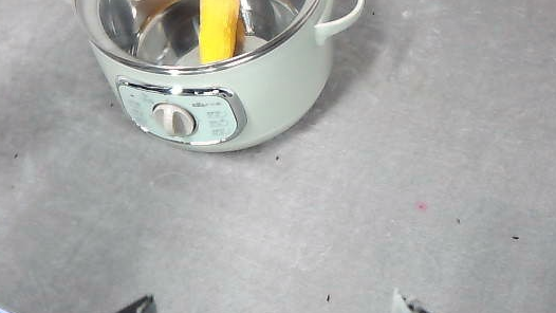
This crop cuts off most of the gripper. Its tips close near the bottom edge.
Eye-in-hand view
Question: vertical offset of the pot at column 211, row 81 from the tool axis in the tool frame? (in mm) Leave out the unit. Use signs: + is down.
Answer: -32

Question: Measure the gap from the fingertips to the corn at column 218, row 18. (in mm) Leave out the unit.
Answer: 434

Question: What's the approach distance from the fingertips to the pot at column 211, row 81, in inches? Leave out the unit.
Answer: 12.1

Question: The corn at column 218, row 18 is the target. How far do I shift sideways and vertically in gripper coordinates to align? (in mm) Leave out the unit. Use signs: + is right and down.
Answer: (-65, -84)

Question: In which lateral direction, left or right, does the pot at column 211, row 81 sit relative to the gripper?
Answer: left

